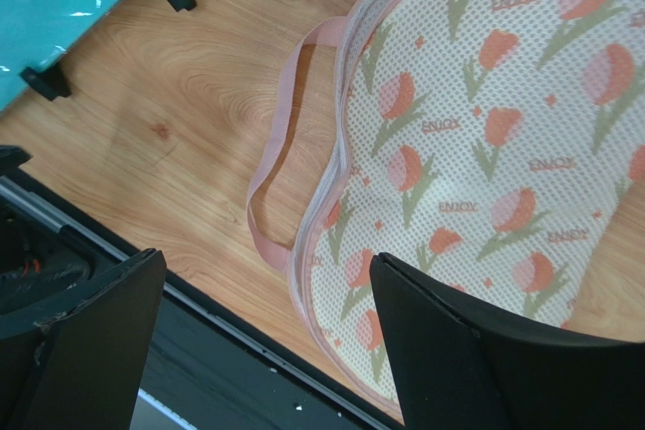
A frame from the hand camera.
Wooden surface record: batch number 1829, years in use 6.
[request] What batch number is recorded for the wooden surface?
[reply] The batch number recorded for the wooden surface is 1829.
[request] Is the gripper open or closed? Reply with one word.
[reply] Open
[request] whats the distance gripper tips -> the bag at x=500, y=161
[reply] 173mm.
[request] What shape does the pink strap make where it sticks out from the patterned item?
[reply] It makes a long, curved loop.
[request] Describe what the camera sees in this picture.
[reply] A white mesh item printed with tulips and the word ENJOY lies on a light wooden surface, with pink trim and a pink strap along its edge. Two dark gripper fingers reach in from the bottom, and part of a shiny turquoise object shows in the top left corner. A black object with a long straight metallic edge runs across the lower left.
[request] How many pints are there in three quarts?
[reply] Six pints
